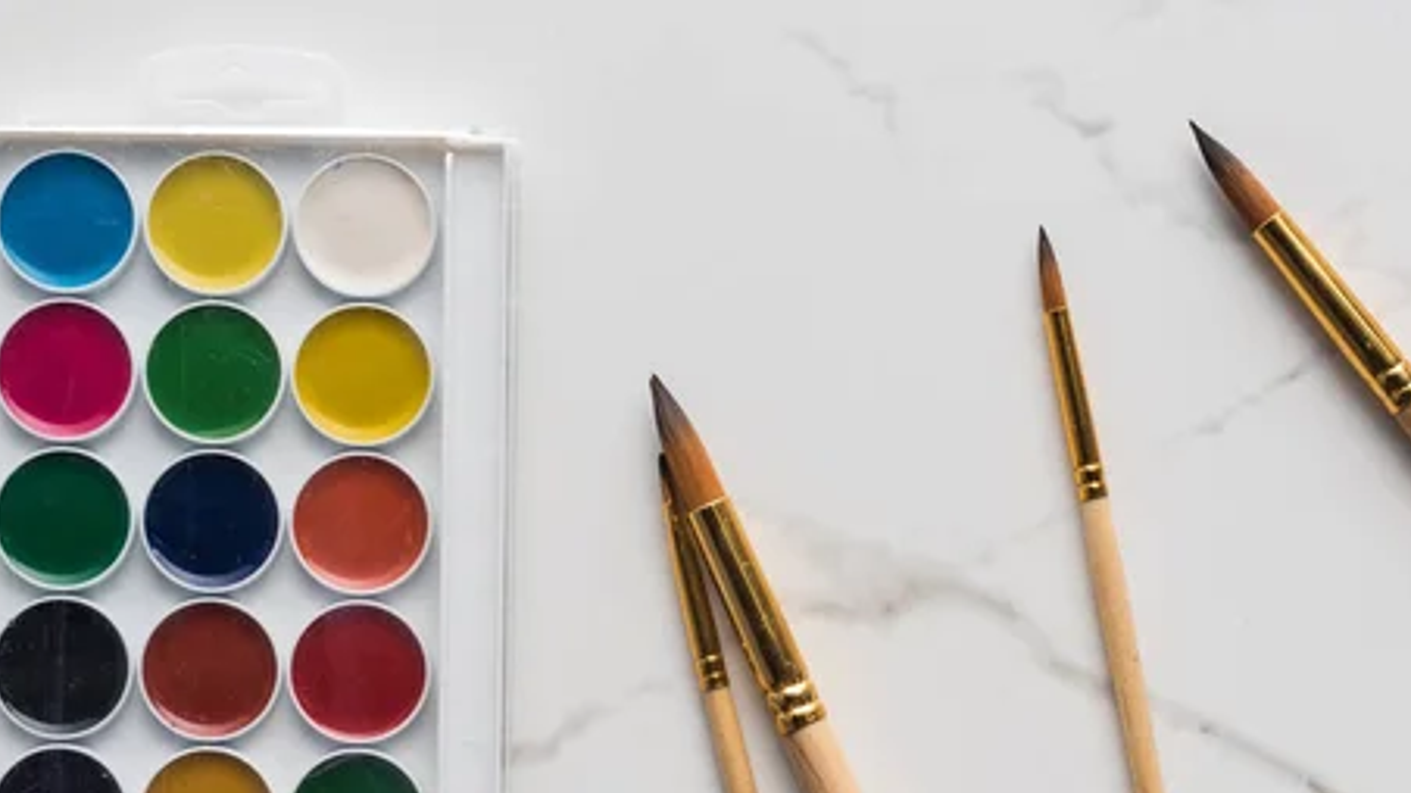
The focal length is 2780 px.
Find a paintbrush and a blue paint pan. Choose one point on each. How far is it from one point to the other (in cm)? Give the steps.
Paintbrush: pixel (1134, 700), depth ~ 52.9 cm
Blue paint pan: pixel (67, 223), depth ~ 52.3 cm
Difference across the image ~ 22.1 cm
Depth difference = 52.9 - 52.3 = 0.6 cm
Distance = sqrt(difference across the image**2 + depth difference**2) = sqrt(22.1**2 + 0.6**2) = 22.1 cm
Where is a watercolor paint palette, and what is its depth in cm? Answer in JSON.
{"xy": [232, 597], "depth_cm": 52.5}
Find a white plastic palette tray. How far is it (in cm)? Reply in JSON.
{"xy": [270, 597], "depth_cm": 52.6}
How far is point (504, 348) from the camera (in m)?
0.524
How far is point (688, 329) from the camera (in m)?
0.538
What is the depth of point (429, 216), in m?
0.522
